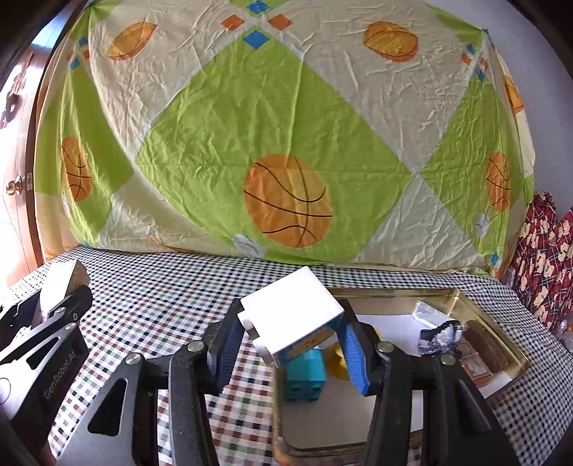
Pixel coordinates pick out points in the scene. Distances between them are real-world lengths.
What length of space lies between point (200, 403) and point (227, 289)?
0.292m

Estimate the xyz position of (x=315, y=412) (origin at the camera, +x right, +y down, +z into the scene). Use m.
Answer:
(0.023, 0.141, 0.149)

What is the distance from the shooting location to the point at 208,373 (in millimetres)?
67

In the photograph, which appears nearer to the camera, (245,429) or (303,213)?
(245,429)

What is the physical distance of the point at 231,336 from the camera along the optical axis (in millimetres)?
88

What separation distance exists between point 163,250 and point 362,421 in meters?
0.456

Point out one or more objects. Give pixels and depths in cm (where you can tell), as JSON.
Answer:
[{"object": "white block", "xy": [292, 315], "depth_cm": 9.3}, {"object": "gold tin tray", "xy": [502, 342]}, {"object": "teal toy brick", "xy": [304, 375], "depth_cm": 15.4}]

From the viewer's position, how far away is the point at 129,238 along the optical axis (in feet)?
1.276

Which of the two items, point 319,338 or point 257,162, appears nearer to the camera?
point 319,338

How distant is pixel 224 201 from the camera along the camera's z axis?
1.182ft

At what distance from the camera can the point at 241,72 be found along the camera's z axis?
0.282 meters

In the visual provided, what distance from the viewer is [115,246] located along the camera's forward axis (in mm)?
379

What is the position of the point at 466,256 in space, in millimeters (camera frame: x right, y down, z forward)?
(440, 23, 415)

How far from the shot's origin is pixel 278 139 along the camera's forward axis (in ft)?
1.077

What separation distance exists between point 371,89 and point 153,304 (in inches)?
19.73

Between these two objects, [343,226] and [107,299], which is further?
[343,226]

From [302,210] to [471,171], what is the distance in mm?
406

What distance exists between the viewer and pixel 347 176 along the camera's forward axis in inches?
13.93
